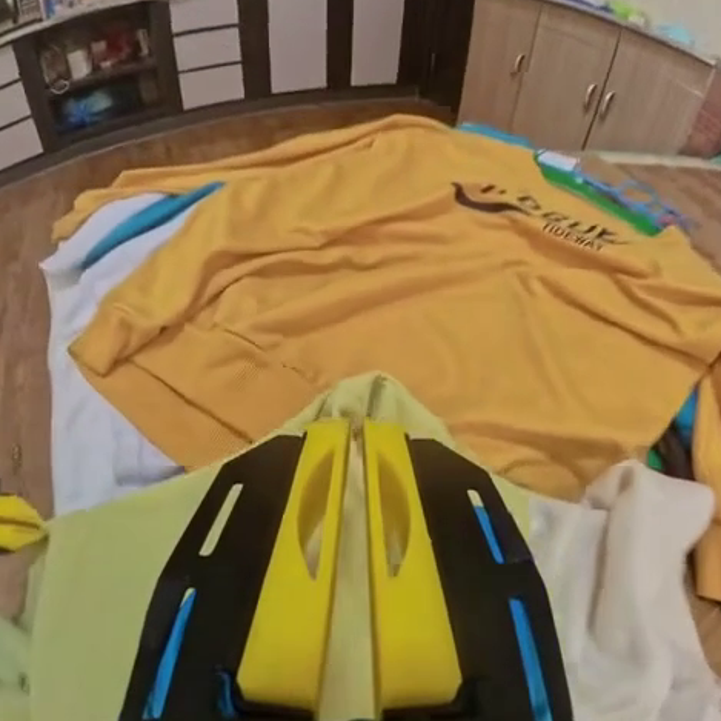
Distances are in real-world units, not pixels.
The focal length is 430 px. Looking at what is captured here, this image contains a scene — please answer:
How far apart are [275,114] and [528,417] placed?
2.768 metres

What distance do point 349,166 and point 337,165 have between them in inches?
0.60

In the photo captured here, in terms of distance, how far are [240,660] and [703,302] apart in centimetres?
42.7

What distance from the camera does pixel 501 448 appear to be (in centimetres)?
27.1

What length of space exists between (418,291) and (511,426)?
0.481ft

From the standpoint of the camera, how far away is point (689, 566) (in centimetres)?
27.2

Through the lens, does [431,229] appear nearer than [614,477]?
No

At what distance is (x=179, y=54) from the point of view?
2.038 metres

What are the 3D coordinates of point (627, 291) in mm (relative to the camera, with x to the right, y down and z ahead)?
(241, -69, 350)

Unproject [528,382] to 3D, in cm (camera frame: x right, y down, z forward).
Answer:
(12.0, 1.3, 29.7)

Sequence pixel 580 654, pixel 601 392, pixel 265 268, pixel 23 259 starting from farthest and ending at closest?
pixel 23 259, pixel 265 268, pixel 601 392, pixel 580 654

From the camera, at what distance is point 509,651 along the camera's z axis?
0.187ft

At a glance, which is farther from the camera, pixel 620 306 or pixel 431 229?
pixel 431 229

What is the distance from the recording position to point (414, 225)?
17.60 inches

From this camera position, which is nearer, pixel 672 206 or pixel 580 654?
pixel 580 654

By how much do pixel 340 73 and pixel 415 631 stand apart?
124.22 inches

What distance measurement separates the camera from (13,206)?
1.799 meters

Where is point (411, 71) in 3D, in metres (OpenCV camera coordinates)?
(0.366, -2.011, 2.665)

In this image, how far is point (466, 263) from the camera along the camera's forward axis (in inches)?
15.13

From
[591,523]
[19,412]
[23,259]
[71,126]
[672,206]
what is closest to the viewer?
[591,523]

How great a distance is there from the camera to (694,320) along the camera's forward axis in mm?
312

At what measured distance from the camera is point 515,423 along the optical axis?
0.271 m

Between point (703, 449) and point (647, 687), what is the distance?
0.212 meters
